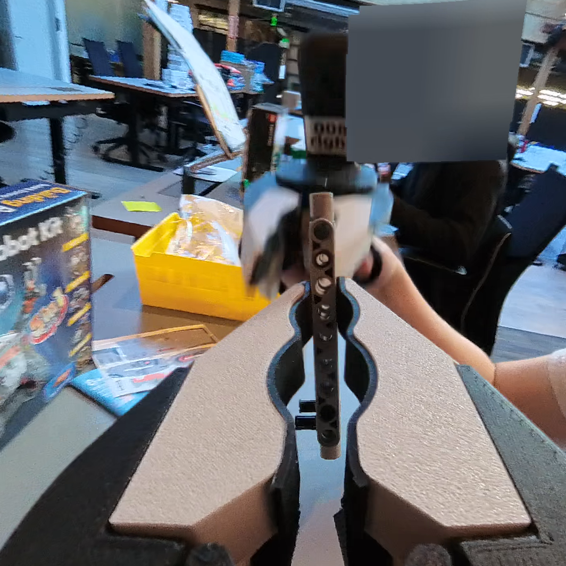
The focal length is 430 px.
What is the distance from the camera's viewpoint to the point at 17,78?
3036 millimetres

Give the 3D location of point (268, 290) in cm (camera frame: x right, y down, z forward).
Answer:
(-0.6, 0.7, 27.0)

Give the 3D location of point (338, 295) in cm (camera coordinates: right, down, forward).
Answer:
(1.7, 0.5, 12.7)

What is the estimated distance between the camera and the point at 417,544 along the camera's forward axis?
60 millimetres

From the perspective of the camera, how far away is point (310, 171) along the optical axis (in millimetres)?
312

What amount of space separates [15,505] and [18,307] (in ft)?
0.577

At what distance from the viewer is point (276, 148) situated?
1.328 m

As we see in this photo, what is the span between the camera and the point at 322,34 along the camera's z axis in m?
0.276

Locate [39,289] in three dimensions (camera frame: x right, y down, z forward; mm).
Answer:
(-230, 10, 444)

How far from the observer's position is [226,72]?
5.000m

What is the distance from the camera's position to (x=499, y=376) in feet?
1.553

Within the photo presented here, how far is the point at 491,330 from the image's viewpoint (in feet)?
4.447

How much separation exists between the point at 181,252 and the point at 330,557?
0.532 m

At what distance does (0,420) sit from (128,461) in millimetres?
435

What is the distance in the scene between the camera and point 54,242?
0.457m
